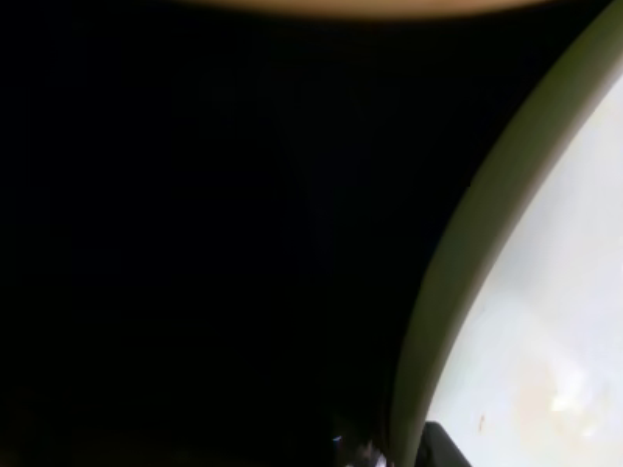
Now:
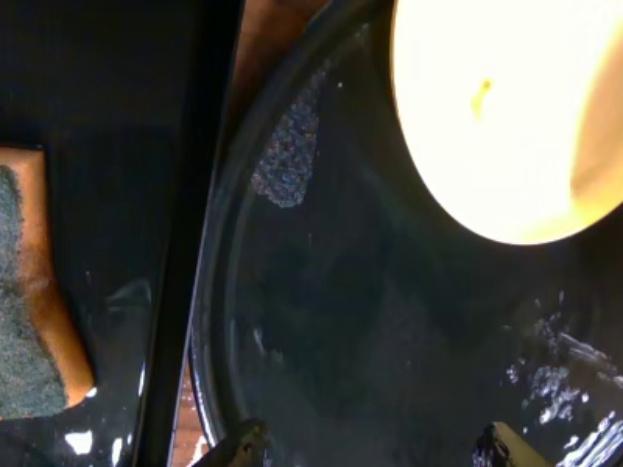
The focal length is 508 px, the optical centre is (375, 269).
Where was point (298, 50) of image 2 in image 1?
out of view
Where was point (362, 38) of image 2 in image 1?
out of view
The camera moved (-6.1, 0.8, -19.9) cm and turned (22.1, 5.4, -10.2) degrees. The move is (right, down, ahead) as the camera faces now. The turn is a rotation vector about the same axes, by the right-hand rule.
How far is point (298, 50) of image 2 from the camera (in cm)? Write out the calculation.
In image 1: out of view, so can't triangulate
Estimated depth ≈ 19.6 cm
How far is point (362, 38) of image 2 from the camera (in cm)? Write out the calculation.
In image 1: out of view, so can't triangulate
Estimated depth ≈ 21.5 cm
